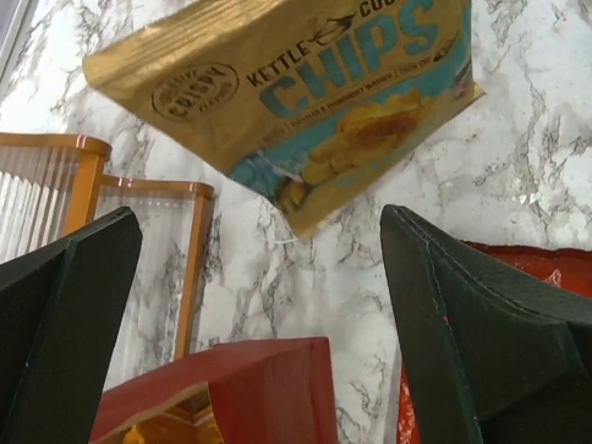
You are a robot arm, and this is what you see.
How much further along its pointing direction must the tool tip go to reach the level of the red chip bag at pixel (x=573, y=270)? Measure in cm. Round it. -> 10 centimetres
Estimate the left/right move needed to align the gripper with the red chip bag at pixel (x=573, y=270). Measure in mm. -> 253 millimetres right
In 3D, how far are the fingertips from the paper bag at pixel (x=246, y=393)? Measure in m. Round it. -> 0.12 metres
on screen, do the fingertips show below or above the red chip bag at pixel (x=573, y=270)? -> above
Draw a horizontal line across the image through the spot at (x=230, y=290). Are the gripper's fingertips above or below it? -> above
